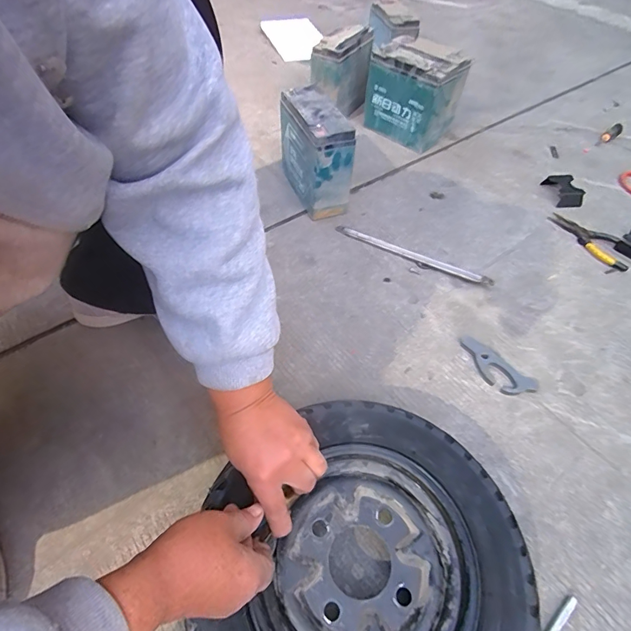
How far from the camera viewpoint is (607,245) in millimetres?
748

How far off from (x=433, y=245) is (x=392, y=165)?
26.2 centimetres

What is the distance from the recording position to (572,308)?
0.660m

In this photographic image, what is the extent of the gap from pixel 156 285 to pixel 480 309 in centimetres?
52.3

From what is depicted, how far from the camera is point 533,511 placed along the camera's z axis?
0.468 metres

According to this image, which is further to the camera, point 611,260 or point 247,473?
point 611,260

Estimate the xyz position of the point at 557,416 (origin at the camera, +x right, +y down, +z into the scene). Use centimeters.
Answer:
(33.2, 13.9, 54.4)

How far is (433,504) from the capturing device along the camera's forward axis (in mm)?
421

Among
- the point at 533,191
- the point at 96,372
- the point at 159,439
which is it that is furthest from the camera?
the point at 533,191

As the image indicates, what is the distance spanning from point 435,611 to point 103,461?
401 millimetres

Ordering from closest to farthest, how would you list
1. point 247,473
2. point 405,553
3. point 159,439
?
point 247,473 < point 405,553 < point 159,439

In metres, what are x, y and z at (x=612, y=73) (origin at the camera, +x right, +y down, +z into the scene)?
(0.902, -0.735, 1.203)

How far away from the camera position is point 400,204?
0.801m

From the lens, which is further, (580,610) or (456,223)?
(456,223)

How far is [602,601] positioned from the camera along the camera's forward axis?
0.417 meters

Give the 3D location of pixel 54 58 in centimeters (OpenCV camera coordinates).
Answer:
(-11.8, -11.6, 17.8)

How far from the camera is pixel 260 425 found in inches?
14.43

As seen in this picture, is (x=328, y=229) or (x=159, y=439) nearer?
(x=159, y=439)

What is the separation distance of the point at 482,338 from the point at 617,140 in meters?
0.749

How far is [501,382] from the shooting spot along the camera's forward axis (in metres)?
0.568

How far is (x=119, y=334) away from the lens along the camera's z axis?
58.8cm

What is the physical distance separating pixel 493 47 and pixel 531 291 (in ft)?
3.476

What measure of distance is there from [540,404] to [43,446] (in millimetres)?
662
